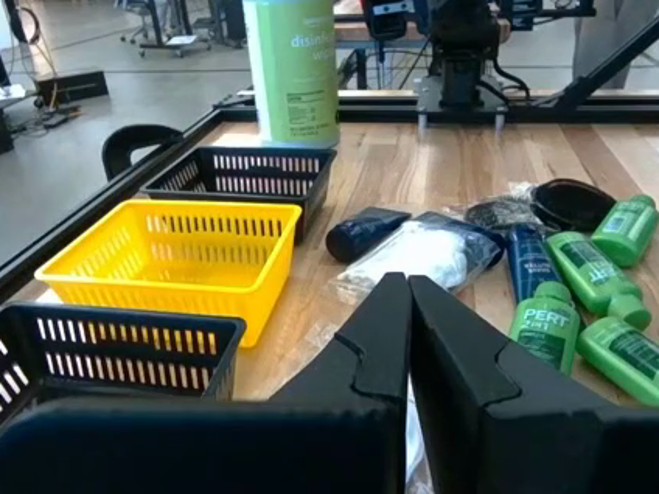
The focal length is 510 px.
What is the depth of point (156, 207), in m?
0.41
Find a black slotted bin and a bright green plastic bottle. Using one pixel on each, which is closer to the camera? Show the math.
Black slotted bin: pixel (42, 353), depth ≈ 30.8 cm
Bright green plastic bottle: pixel (624, 235), depth ≈ 39.1 cm
Depths: 30.8 < 39.1
Answer: black slotted bin
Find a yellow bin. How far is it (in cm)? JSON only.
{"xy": [174, 255], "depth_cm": 42.0}
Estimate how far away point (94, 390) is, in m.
0.31
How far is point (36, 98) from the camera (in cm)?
392.3
